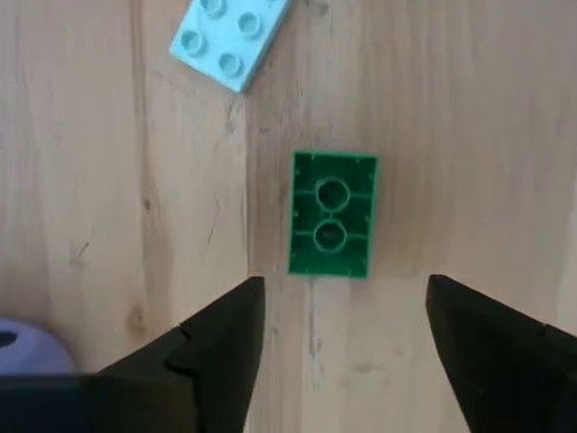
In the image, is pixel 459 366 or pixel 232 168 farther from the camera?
pixel 232 168

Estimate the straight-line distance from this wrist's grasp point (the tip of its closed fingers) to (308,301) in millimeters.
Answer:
73

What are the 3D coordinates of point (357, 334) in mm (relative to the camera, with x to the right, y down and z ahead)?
(33, 55, 180)

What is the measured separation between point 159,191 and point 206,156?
1.06 inches

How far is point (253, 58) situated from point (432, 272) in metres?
0.117

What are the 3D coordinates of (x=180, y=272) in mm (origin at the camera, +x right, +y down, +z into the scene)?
(-50, 26, 183)

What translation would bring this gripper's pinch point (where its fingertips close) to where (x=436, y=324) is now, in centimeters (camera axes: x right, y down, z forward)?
(2.2, 0.7, -1.3)

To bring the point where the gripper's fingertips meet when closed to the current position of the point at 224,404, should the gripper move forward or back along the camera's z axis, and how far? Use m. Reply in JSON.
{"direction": "back", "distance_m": 0.036}

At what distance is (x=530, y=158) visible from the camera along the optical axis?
15.6 centimetres

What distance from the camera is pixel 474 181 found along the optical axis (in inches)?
6.31

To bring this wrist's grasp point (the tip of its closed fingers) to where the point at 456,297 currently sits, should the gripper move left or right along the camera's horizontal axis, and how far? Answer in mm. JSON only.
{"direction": "right", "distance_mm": 23}

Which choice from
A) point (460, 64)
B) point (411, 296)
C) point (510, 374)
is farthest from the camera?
point (411, 296)

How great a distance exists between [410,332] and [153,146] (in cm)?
14.3

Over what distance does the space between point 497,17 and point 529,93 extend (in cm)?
3.2

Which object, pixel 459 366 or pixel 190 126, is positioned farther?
pixel 190 126

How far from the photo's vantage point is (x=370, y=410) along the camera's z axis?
7.39 inches

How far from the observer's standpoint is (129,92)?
0.168 meters

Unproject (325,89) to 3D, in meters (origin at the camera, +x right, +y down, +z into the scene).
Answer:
(0.015, -0.052, 0.159)

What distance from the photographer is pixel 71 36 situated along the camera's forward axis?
0.542 ft

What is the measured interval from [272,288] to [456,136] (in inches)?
4.07

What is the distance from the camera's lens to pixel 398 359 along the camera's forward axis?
0.181m

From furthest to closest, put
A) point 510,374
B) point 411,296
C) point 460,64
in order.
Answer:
point 411,296 → point 460,64 → point 510,374

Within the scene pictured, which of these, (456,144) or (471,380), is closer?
(471,380)

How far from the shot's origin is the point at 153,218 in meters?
0.178

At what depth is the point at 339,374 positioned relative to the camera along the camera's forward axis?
0.185 meters

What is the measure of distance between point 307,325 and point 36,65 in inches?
6.43

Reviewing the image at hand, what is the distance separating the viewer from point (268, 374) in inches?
7.45
